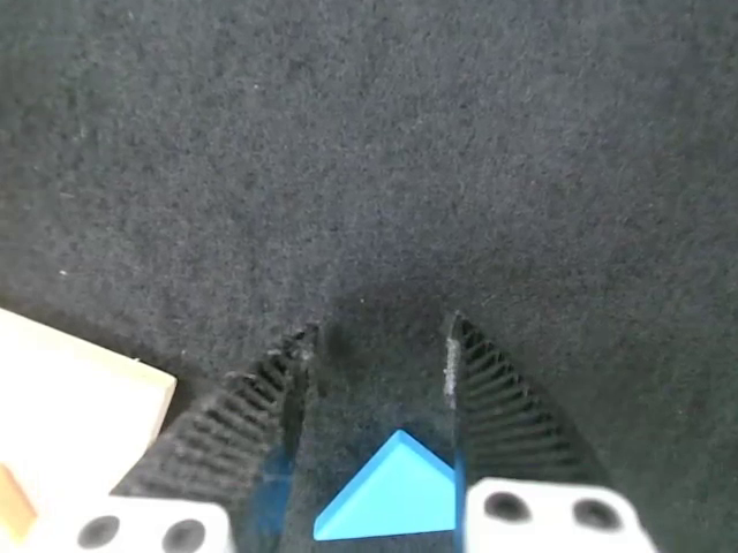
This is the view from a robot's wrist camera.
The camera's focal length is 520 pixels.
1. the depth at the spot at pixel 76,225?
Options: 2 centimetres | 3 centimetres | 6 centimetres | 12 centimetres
12 centimetres
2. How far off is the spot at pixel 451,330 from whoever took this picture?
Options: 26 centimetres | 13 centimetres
13 centimetres
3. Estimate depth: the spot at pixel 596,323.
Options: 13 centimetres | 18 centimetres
13 centimetres
